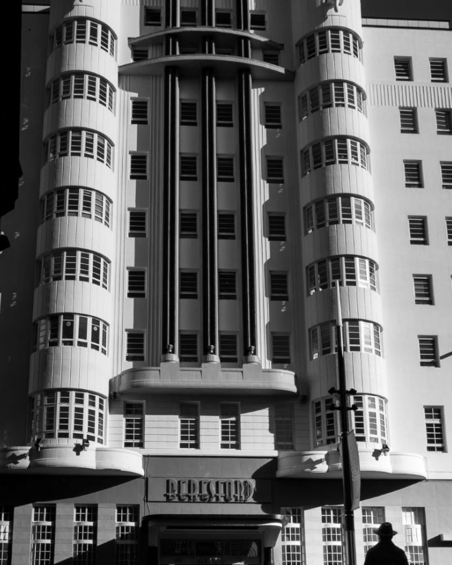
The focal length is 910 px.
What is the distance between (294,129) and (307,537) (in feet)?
69.3

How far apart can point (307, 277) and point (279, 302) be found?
6.04ft

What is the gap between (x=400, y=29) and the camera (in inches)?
2034

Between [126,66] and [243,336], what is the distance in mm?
15640

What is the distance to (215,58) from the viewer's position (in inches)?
1879

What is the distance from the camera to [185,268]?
4488cm

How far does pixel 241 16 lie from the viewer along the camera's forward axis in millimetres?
49957

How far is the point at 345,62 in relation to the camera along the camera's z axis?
4732 centimetres

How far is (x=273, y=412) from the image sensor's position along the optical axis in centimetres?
4270

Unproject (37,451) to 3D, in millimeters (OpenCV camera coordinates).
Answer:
(-8116, 7279, 39161)

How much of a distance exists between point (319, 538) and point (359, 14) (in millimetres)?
27783

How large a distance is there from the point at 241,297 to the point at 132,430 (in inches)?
324

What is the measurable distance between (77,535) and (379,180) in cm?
2334

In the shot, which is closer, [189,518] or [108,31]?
[189,518]

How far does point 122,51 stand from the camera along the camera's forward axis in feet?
161

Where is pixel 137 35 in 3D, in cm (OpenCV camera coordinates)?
(-471, -1316, 4968)

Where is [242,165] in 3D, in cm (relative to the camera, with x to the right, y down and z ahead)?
(87, -591, 4651)

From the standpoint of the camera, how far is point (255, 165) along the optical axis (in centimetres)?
4742

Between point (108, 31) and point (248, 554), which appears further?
point (108, 31)

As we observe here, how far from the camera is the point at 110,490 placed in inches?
1603

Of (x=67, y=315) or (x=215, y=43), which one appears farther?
(x=215, y=43)
